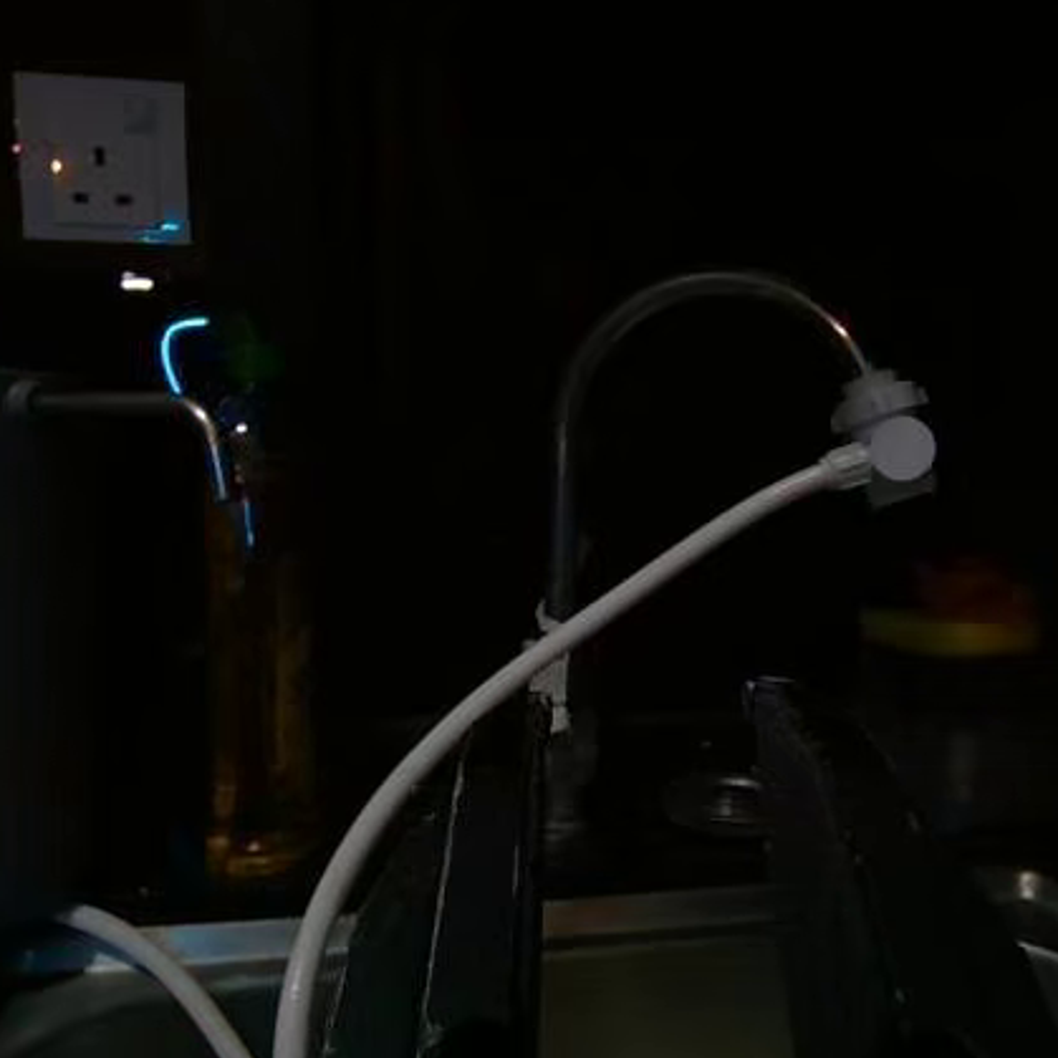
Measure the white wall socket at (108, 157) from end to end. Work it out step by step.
Physical span ≈ 8.2 cm
Edge pixels: (18, 157), (185, 157)
Apparent span = 185 − 18 = 167 px
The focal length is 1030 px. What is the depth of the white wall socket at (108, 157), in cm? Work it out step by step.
Depth = focal length × physical span / apparent span = 1030 × 8.2 / 167 = 50.6 cm
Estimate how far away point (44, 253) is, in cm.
52.4
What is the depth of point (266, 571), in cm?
49.9
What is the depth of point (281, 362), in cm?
54.7
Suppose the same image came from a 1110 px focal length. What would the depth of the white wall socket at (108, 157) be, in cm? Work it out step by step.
Depth = focal length × physical span / apparent span = 1110 × 8.2 / 167 = 54.5 cm
